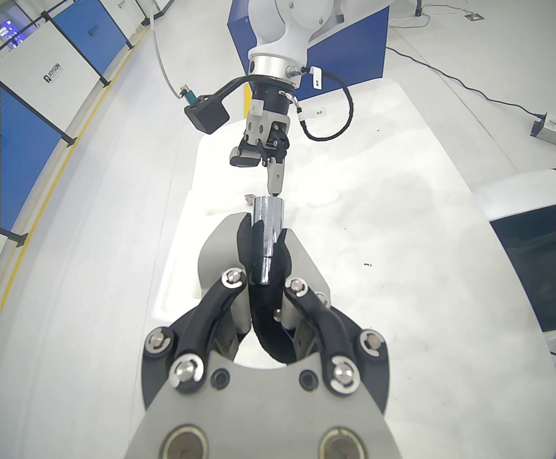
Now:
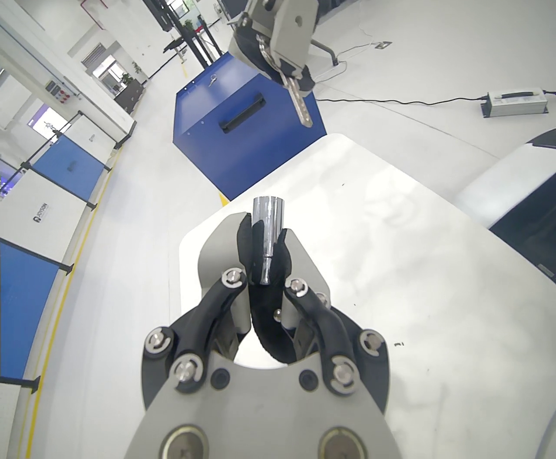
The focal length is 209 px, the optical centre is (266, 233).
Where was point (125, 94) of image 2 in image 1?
out of view
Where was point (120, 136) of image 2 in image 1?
[151, 11]
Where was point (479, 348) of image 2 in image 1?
[429, 285]
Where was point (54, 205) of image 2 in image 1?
[68, 69]
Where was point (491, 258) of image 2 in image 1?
[472, 228]
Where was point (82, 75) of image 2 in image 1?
out of view
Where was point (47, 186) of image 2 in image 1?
[63, 46]
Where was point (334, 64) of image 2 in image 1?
[416, 14]
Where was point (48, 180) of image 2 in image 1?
[66, 39]
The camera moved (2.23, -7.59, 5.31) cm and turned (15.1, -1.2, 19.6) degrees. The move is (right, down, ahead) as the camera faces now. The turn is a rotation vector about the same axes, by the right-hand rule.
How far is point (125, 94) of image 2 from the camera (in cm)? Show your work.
Match in image 1: out of view, so can't triangulate
Depth by eye ≈ 568.6 cm
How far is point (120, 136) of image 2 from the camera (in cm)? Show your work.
Match in image 1: (151, 11)
Lens distortion: too large to triangulate
Depth by eye ≈ 518.0 cm
